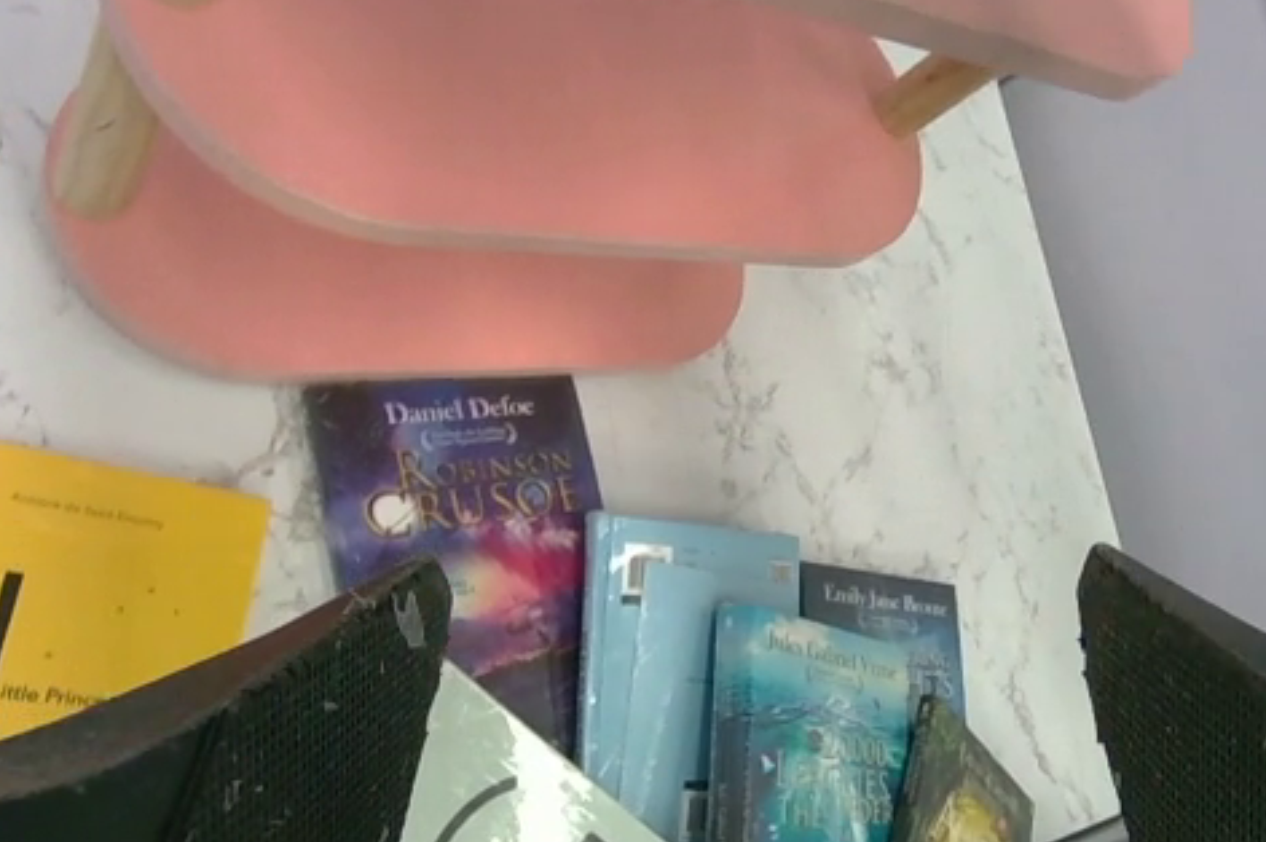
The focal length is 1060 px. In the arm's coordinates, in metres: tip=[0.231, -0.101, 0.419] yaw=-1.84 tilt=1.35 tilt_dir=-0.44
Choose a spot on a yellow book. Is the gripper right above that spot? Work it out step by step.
Yellow book: at (60, 580)
Where the gripper would land: (200, 789)
Error right in the picture ≈ -0.068 m
Error up in the picture ≈ 0.079 m
Picture right, in the arm's axes = (cos(yaw), sin(yaw)) = (cos(-1.84), sin(-1.84)) = (-0.266, -0.964)
Picture up, in the arm's axes = (-sin(yaw), cos(yaw)) = (0.964, -0.266)
Move = error right · picture right + error up · picture up = -0.068 · (-0.266, -0.964) + 0.079 · (0.964, -0.266) = (0.094, 0.045) m
Goal = tip + move = (0.231, -0.101) + (0.094, 0.045) = (0.325, -0.056) m
Distance to move = √(0.094² + 0.045²) = 0.104 m
Lined up (within 0.02 m)? 0.104 ≥ 0.02, so no
